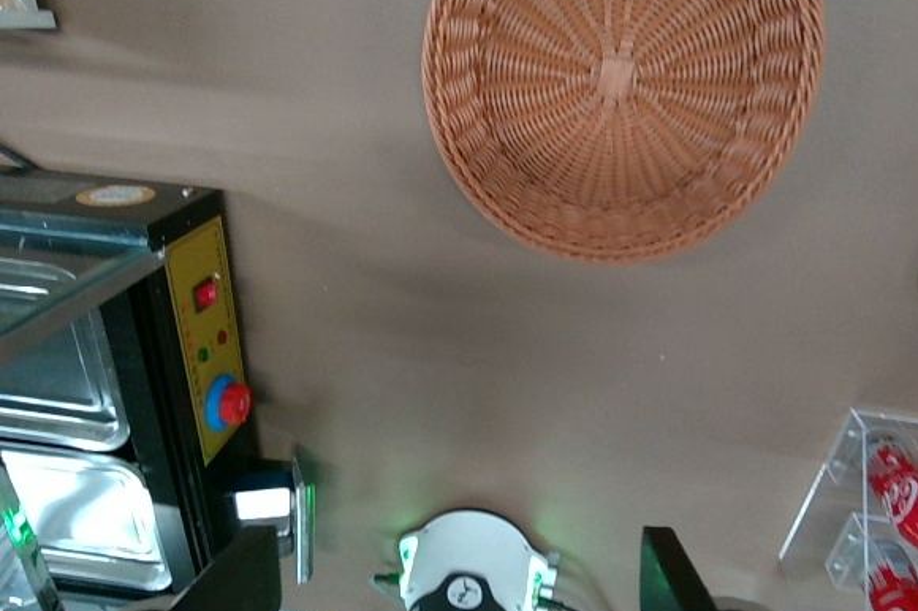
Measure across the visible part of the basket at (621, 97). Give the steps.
Real size ≈ 28.7 cm
Edge pixels: (428, 107), (809, 107)
Size in pixels = 809 - 428 = 381 px
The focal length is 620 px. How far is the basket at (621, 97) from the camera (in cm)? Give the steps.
Depth = focal length * real size / size in pixels = 620 * 28.7 / 381 = 46.7 cm
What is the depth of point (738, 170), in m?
0.495
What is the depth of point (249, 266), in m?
0.620
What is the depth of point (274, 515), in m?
0.677
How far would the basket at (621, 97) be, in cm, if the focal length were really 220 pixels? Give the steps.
Depth = focal length * real size / size in pixels = 220 * 28.7 / 381 = 16.6 cm
